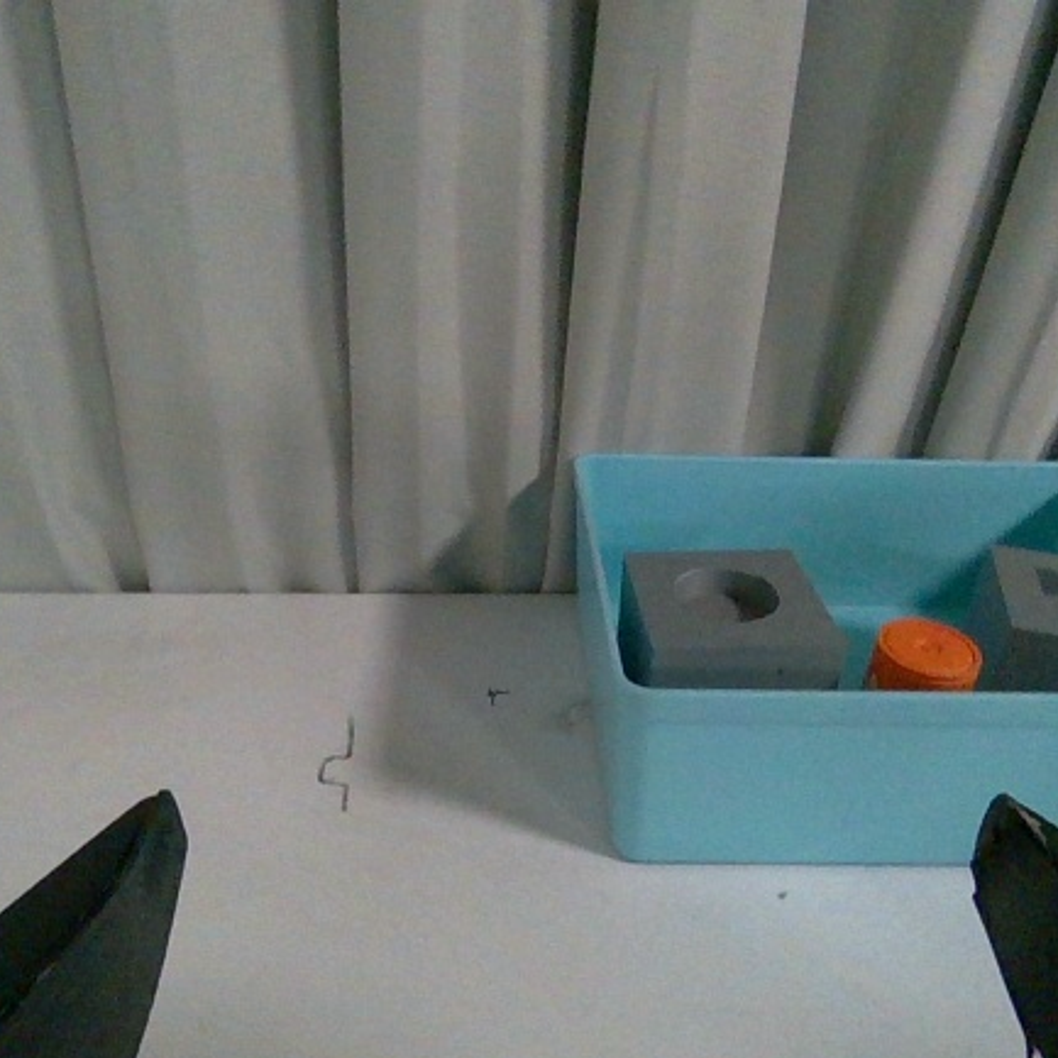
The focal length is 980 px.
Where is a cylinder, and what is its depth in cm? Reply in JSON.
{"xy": [927, 653], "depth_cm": 45.9}
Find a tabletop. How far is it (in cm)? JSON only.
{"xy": [340, 766], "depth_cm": 50.0}
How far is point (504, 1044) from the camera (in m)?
0.37
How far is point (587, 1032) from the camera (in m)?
0.37
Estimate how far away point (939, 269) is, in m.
0.53
